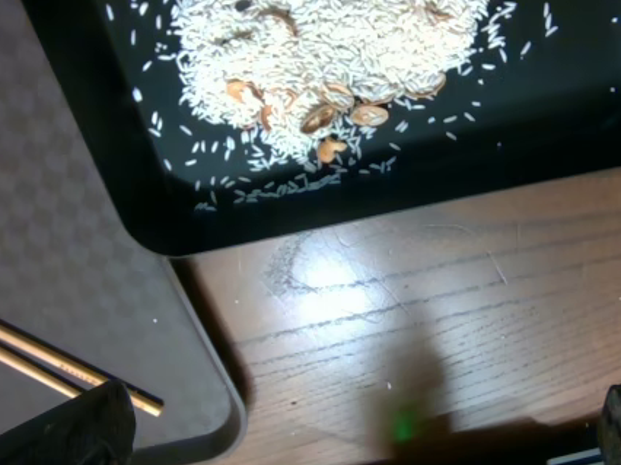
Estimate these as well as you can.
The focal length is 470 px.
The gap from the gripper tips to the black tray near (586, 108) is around 217 mm.
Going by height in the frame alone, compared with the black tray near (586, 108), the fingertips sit lower.
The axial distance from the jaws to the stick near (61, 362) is 186 mm.
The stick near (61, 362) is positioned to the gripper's left.
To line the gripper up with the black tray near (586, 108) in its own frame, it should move 115 mm right and 37 mm up.
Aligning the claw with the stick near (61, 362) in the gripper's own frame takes 204 mm left and 130 mm down.
